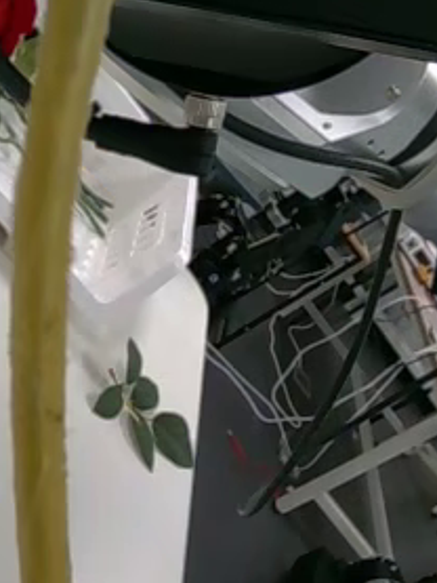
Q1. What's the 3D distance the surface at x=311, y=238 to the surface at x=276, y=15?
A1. 111 centimeters

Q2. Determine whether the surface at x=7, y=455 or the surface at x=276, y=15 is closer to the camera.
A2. the surface at x=276, y=15

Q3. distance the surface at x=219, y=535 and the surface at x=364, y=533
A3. 102 centimeters

